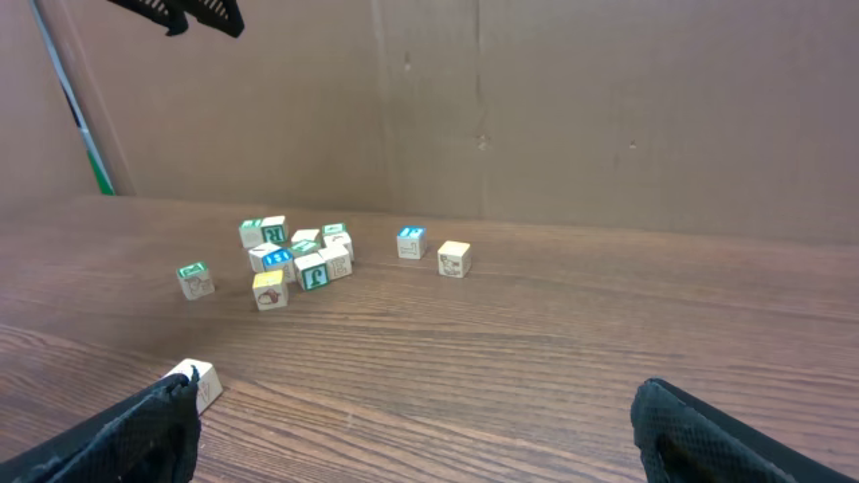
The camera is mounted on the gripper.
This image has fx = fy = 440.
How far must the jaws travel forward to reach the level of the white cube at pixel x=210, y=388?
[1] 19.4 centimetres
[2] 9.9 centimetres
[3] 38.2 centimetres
[1] 19.4 centimetres

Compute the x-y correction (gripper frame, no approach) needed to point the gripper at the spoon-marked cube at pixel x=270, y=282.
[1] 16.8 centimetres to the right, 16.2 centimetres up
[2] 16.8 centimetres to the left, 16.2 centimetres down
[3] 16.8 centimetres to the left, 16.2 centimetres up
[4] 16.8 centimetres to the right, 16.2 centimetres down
[2] 16.8 centimetres to the left, 16.2 centimetres down

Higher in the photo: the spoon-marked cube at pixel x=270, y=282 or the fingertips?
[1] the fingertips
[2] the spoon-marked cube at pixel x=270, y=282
[2] the spoon-marked cube at pixel x=270, y=282

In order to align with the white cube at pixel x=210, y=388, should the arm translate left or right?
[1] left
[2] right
[1] left

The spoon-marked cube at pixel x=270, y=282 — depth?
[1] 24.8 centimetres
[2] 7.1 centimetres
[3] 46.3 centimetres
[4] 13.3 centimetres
[3] 46.3 centimetres

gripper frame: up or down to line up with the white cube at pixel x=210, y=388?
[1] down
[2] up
[1] down

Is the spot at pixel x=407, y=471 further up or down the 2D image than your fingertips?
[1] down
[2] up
[1] down

